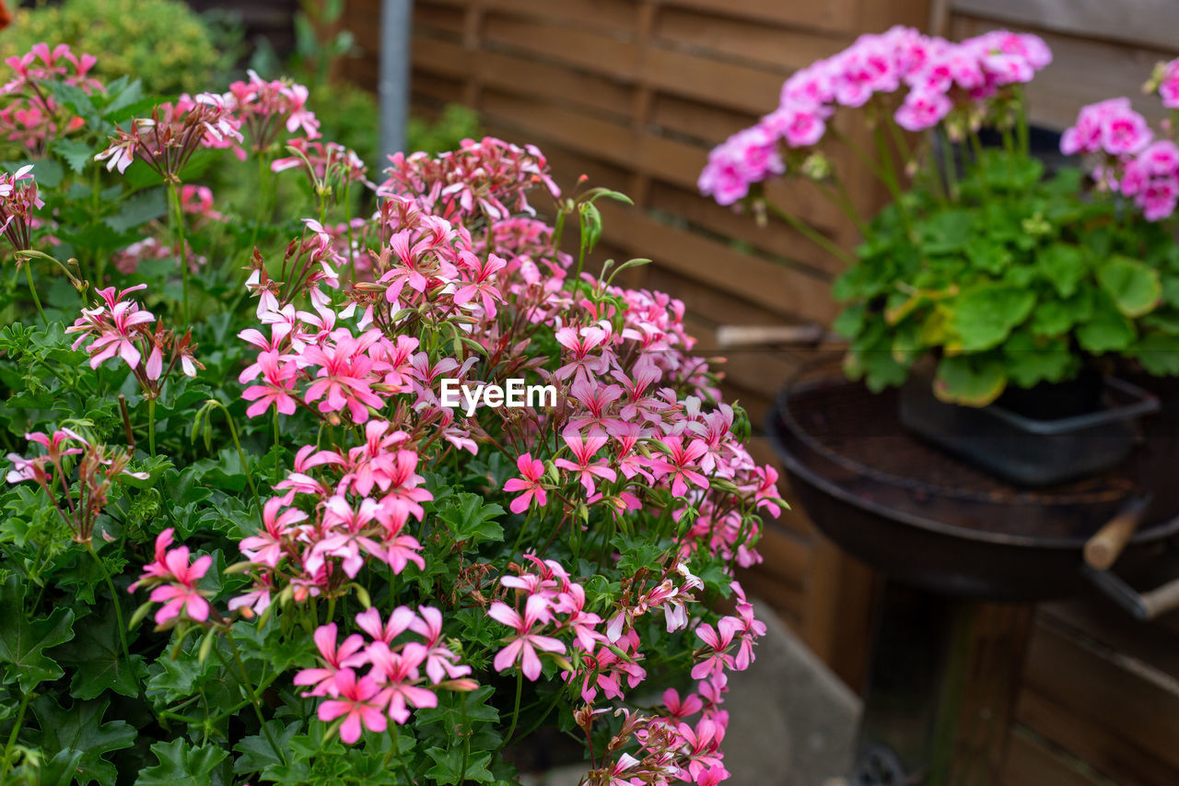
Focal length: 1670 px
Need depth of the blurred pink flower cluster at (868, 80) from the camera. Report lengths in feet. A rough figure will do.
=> Maybe 5 ft.
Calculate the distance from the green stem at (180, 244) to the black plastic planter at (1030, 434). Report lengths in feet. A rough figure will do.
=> About 3 ft apart.
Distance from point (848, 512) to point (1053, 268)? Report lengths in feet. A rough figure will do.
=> It's about 1 ft.
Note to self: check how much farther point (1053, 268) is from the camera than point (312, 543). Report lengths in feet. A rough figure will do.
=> 2 ft, approximately.
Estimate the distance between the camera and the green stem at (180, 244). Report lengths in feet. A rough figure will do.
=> Its depth is about 4 ft.
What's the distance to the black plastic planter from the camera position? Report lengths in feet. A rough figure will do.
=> Around 5 ft.
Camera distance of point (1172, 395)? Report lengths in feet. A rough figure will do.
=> Close to 5 ft.
